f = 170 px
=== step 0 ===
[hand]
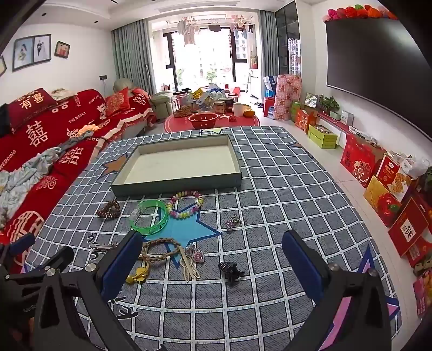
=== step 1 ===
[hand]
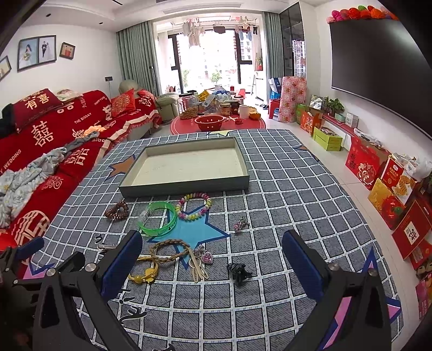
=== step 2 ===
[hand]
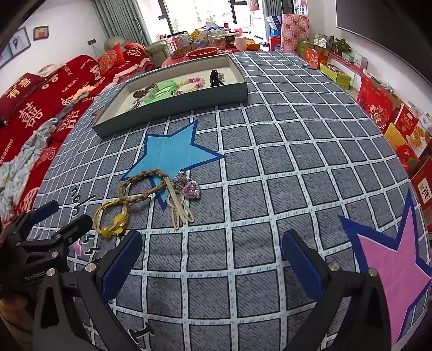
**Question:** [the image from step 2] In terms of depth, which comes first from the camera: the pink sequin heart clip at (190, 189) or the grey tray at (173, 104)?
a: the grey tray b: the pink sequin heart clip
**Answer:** b

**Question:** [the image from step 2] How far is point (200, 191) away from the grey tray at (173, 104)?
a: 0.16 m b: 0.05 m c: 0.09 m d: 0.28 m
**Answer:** a

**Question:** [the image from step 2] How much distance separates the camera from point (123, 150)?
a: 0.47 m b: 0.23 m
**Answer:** b

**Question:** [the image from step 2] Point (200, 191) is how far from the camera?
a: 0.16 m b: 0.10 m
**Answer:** a

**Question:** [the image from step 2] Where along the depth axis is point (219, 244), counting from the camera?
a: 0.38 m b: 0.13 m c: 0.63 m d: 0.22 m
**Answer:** b

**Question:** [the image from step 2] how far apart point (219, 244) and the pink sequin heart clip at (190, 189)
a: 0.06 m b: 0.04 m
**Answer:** a

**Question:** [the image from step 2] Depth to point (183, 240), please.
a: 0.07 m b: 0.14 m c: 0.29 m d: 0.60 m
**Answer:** b

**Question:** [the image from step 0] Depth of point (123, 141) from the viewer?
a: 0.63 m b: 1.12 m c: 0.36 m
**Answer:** a

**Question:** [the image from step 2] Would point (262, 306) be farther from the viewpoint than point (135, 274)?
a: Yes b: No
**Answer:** b

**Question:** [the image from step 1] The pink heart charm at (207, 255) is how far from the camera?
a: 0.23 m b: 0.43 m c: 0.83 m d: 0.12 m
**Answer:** a

